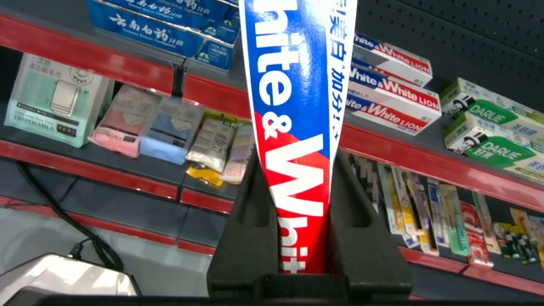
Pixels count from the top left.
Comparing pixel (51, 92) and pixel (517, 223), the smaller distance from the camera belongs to pixel (51, 92).
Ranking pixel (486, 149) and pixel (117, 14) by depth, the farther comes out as pixel (486, 149).
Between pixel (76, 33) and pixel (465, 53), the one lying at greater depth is pixel (465, 53).
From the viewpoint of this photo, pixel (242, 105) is 38.6cm away.
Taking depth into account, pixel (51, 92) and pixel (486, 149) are 88.2cm apart.
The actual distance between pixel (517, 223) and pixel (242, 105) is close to 106.9cm.
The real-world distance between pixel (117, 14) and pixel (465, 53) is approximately 66.0cm.
